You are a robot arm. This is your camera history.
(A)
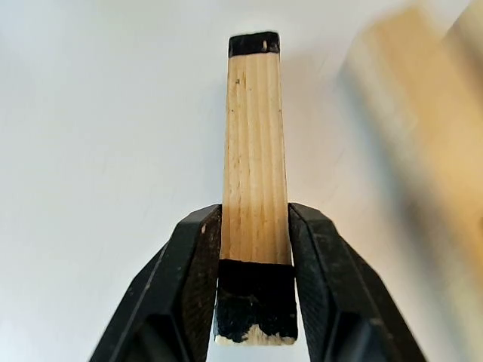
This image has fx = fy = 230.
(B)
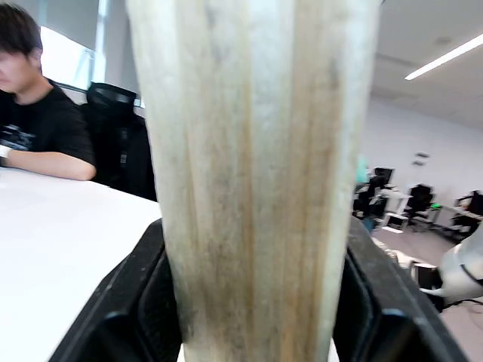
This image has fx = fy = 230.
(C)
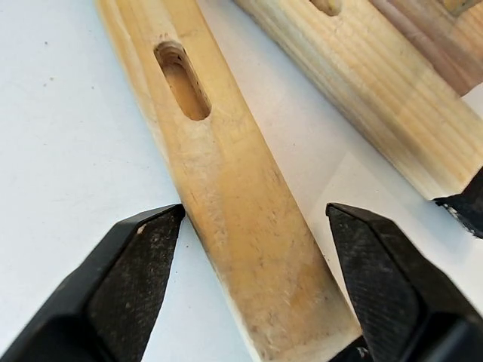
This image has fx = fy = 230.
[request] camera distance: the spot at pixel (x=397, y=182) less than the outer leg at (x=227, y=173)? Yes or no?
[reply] No.
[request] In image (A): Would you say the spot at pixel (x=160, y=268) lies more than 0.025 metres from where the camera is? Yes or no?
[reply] Yes.
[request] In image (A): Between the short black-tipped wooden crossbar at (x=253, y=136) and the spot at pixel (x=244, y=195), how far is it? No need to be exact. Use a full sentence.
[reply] A string stretched from the spot at pixel (x=244, y=195) to the short black-tipped wooden crossbar at (x=253, y=136) would measure 0.03 metres.
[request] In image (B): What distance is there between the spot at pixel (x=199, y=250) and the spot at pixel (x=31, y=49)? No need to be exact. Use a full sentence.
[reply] The spot at pixel (x=31, y=49) lies at a distance from the spot at pixel (x=199, y=250) of about 1.07 metres.
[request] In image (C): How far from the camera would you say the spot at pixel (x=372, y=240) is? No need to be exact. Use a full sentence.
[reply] The distance between the camera and the spot at pixel (x=372, y=240) comes out to 0.07 metres.
